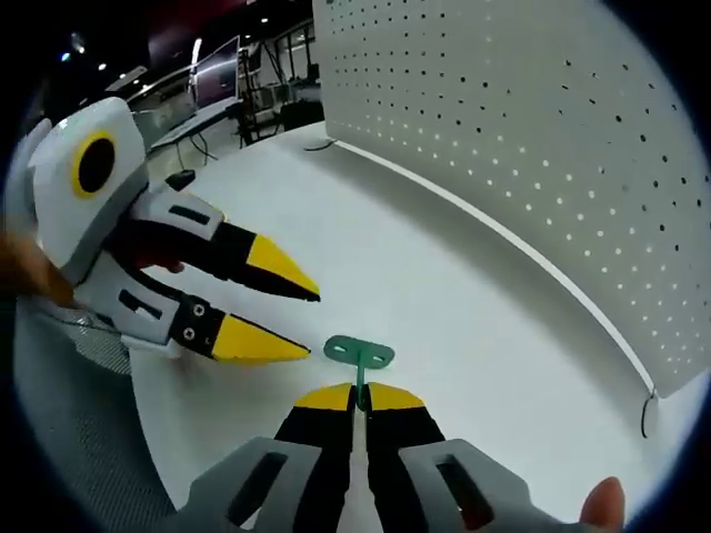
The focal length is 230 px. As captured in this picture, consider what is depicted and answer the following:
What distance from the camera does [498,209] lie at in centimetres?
21.7

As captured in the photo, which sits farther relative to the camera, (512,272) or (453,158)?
(453,158)

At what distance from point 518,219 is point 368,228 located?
0.533 feet

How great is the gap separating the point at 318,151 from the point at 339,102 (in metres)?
0.10

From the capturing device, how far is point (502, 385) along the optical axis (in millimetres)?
131

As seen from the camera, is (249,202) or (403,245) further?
(249,202)

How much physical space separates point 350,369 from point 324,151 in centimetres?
38.1

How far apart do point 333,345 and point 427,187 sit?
242 millimetres

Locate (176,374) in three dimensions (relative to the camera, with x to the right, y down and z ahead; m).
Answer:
(-0.158, 0.087, 0.142)

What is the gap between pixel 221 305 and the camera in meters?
0.19

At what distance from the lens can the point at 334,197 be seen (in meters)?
0.28

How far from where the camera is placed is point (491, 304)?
0.17 m

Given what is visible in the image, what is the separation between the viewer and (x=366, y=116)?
0.981ft

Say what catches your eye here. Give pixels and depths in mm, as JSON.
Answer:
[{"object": "green hook assembly", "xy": [359, 353], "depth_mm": 141}]

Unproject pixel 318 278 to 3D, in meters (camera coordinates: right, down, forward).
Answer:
(-0.036, 0.003, 0.202)

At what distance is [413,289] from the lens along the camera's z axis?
0.19 m

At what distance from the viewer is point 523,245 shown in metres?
0.21
